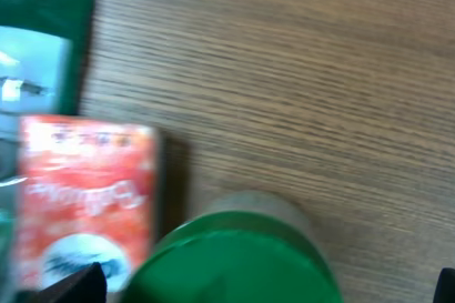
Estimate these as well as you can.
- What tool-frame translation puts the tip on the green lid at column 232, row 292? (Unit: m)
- left: 0.009m, then down: 0.001m, then back: 0.002m
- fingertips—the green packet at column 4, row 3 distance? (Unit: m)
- 0.181m
